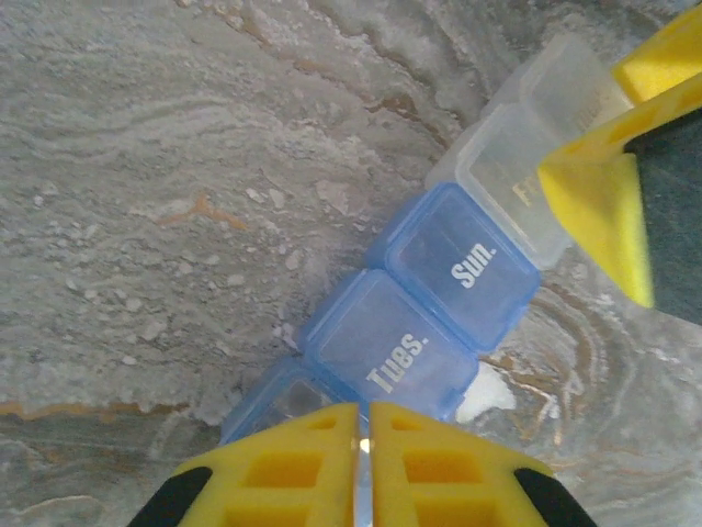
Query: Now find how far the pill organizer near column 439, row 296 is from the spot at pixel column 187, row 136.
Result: Approx. 7.4 cm
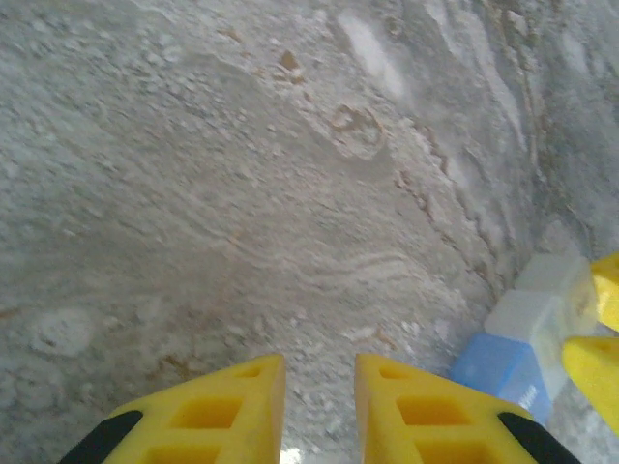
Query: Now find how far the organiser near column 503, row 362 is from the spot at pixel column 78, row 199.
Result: Approx. 14.8 cm
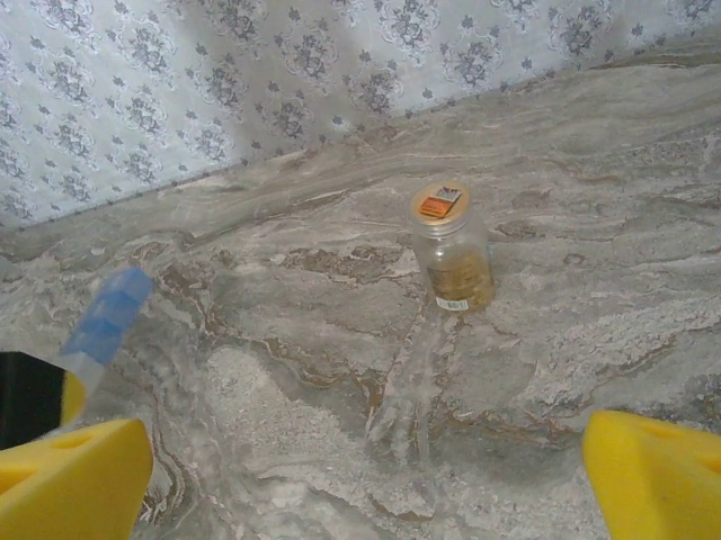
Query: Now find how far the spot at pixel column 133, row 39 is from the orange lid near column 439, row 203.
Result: Approx. 43.4 cm
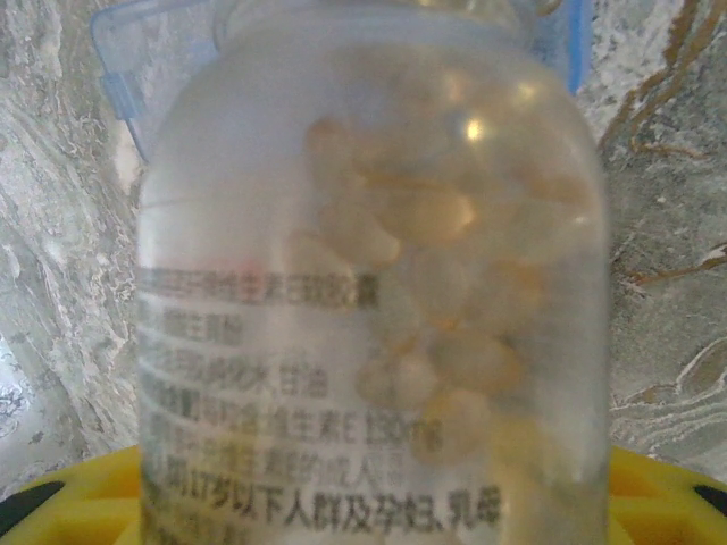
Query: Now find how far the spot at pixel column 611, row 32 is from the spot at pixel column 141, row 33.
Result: Approx. 11.8 cm
